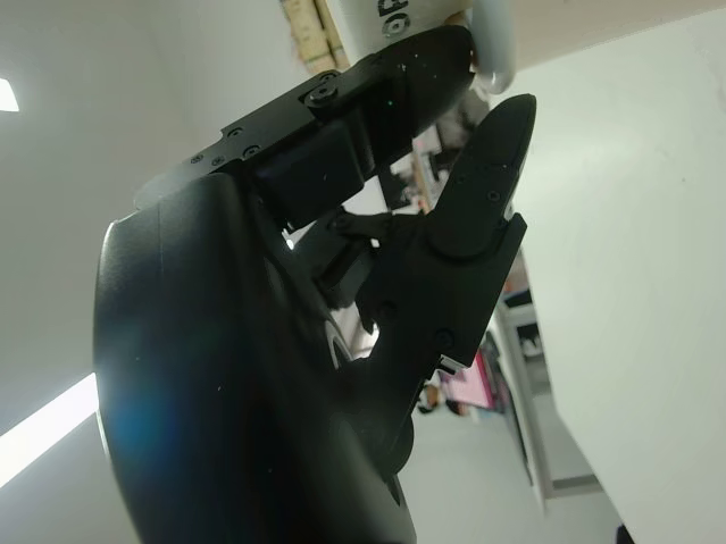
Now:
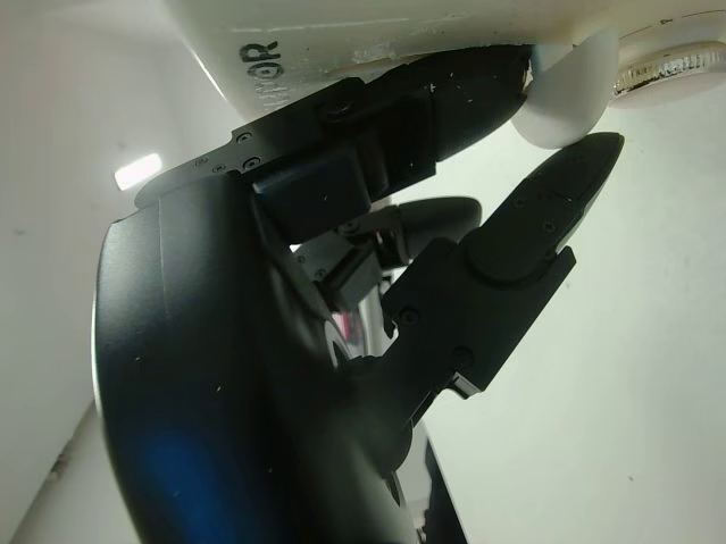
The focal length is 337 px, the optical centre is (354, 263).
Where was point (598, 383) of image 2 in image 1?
out of view
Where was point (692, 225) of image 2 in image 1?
out of view
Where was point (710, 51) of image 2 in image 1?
out of view
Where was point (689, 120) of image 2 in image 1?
out of view
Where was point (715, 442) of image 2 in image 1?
out of view
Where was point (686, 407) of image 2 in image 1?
out of view
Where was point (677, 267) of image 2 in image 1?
out of view
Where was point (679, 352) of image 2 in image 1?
out of view
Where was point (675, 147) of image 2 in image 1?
out of view
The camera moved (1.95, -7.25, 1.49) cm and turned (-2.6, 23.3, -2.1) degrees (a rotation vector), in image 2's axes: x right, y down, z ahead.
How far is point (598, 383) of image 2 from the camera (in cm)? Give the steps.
In image 1: out of view, so can't triangulate
Depth ~ 18.1 cm
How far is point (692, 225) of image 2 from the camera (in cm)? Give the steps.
In image 1: out of view, so can't triangulate
Depth ~ 12.1 cm
